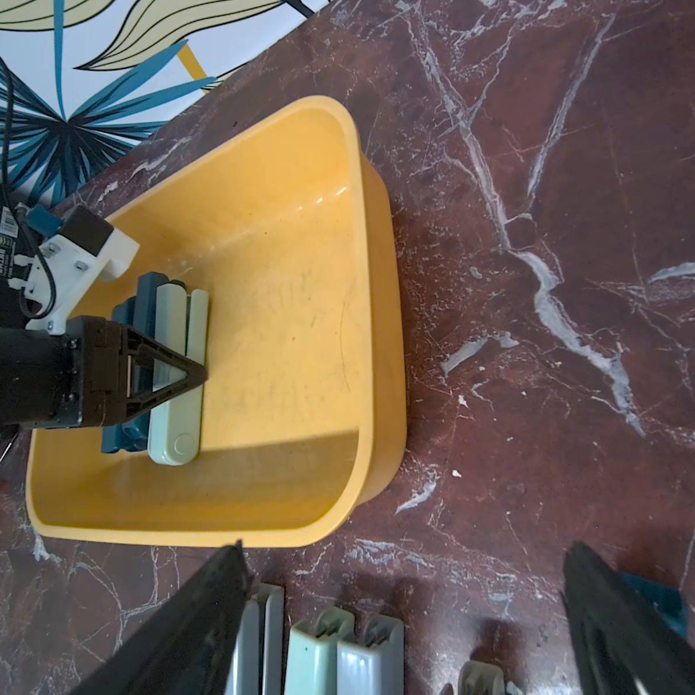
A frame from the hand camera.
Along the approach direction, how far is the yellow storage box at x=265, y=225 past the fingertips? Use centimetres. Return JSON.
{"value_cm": 29.0}
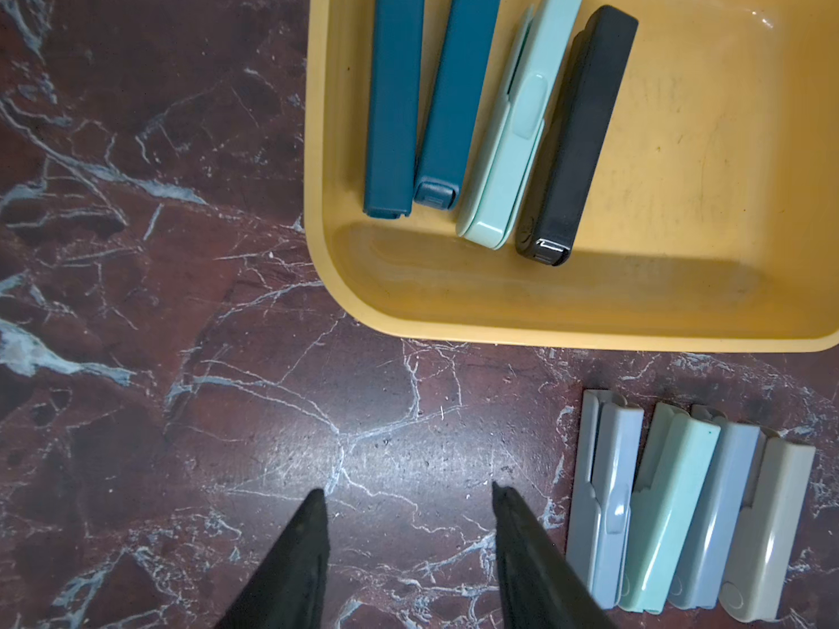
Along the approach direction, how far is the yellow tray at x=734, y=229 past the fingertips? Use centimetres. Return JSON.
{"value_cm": 22.4}
